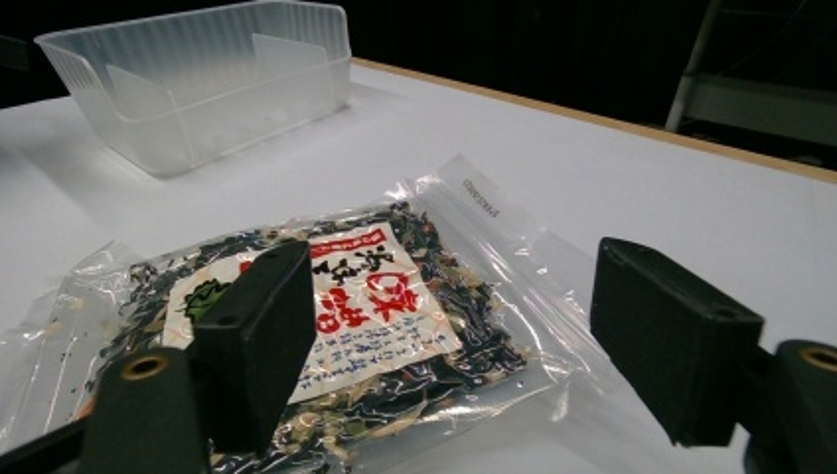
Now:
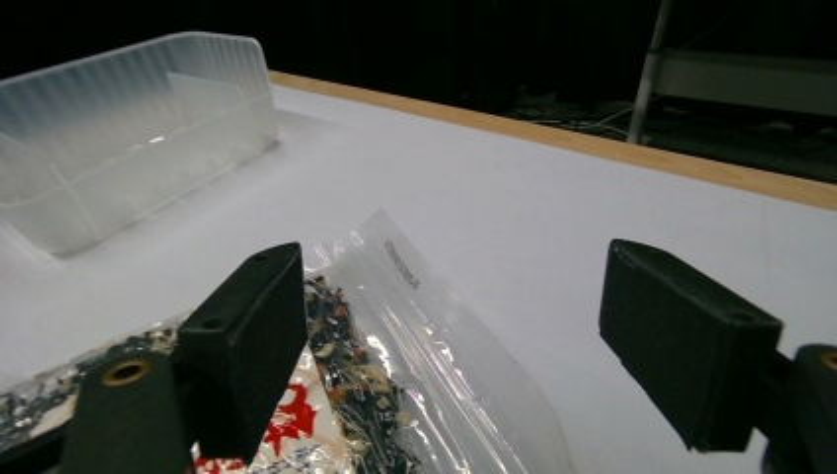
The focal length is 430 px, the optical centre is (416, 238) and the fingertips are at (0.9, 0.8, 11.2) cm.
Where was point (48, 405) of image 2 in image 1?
[176, 277]
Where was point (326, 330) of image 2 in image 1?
[418, 240]
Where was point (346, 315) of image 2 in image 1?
[434, 231]
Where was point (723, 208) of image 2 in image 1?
[771, 185]
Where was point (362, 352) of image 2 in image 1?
[451, 258]
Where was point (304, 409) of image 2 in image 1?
[407, 292]
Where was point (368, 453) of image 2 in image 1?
[466, 327]
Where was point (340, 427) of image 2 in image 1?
[440, 307]
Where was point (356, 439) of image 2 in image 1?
[455, 315]
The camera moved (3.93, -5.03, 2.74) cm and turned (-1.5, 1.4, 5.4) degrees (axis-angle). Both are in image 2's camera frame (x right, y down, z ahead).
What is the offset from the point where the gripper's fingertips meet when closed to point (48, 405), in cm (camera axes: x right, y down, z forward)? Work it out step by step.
Match in image 1: (176, 277)
Lens distortion: small
With the camera's turn undone = (176, 277) rotated by (1.5, -1.4, -5.4) degrees = (167, 289)
Shift in x = 167 - 48 = 119 px
Pixels from centre = 167 - 416 = -249 px
Depth = (focal length × move right - pixels from centre × move ahead) / shift = (430 × 3.93 - (-249) × 2.74) / 119 = (1689.9 - (-682.26)) / 119 = 2372.16 / 119 = 19.9 cm
Right of the camera ≈ -17.2 cm
Down from the camera ≈ 7.8 cm
From the fingertips = (right, down, depth) - fingertips = (-17.2, 7.8, 19.9) - (0.9, 0.8, 11.2) = (-18.1, 7.0, 8.7) cm
Is that point where the fingertips would close? no
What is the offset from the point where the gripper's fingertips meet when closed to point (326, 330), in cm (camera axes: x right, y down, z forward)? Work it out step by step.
Match in image 1: (418, 240)
Lens distortion: small
With the camera's turn undone = (418, 240) rotated by (1.5, -1.4, -5.4) degrees = (407, 229)
Shift in y = 229 - 330 = -101 px
Pixels from centre = 229 - 238 = -9 px
Depth = (focal length × move down - pixels from centre × move ahead) / shift = (430 × (-5.03) - (-9) × 2.74) / (-101) = (-2162.9 - (-24.66)) / (-101) = -2138.24 / (-101) = 21.2 cm
Right of the camera = (x - centre x) × depth / focal length = (326 - 416) × 21.2 / 430 = -4.4 cm
Down from the camera = (y - centre y) × depth / focal length = (330 - 238) × 21.2 / 430 = 4.5 cm
From the fingertips = (right, down, depth) - fingertips = (-4.4, 4.5, 21.2) - (0.9, 0.8, 11.2) = (-5.3, 3.7, 10.0) cm
Is that point where the fingertips would close? no
